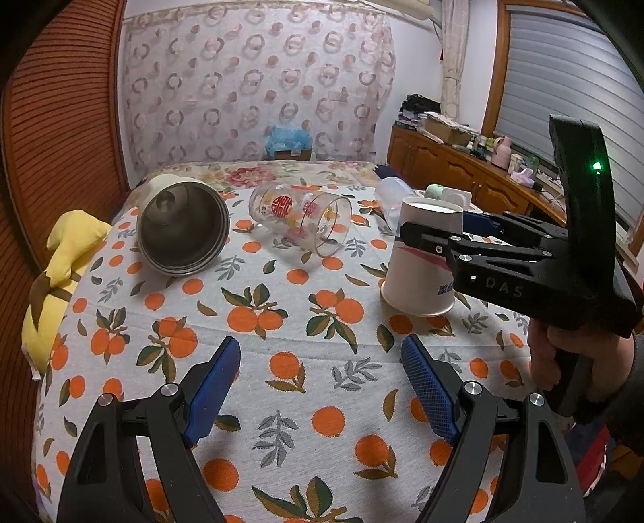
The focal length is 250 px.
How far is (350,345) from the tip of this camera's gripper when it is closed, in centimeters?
5.9

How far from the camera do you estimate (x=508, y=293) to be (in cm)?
9.6

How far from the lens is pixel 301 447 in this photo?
12.2 cm

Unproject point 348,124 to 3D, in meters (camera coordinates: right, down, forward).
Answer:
(0.239, -1.329, 1.908)

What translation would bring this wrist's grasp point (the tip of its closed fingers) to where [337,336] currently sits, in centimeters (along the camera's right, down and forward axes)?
(1.2, 1.4, 5.8)

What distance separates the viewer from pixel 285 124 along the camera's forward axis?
1815 mm

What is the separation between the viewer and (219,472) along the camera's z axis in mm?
101

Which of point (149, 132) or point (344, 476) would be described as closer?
point (344, 476)

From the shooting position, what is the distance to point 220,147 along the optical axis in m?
1.78

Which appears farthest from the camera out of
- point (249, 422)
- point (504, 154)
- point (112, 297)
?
point (504, 154)

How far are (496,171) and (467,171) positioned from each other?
209 millimetres

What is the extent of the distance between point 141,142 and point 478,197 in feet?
8.60

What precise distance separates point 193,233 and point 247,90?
197.2 centimetres

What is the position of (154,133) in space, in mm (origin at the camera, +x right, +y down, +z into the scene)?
(-1399, -1178, 1464)

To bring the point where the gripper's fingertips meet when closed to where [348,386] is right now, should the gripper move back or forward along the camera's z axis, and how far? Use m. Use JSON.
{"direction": "forward", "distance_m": 0.026}

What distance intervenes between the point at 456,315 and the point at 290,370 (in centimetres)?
16.5

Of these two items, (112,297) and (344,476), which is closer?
(344,476)

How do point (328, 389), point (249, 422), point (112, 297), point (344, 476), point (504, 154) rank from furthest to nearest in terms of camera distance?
point (504, 154) > point (112, 297) > point (328, 389) > point (249, 422) > point (344, 476)

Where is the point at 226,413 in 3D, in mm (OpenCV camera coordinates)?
(-61, 89, 131)

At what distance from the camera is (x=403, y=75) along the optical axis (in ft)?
5.45

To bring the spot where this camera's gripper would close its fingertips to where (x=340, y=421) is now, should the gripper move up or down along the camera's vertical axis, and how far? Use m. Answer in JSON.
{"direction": "down", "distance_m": 0.059}

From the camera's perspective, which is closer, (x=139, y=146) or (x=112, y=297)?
(x=112, y=297)

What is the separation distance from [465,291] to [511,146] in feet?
6.43

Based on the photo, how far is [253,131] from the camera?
1.78m

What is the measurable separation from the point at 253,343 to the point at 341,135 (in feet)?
7.27

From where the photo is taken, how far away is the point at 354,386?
0.16 m

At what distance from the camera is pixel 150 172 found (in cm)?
166.2
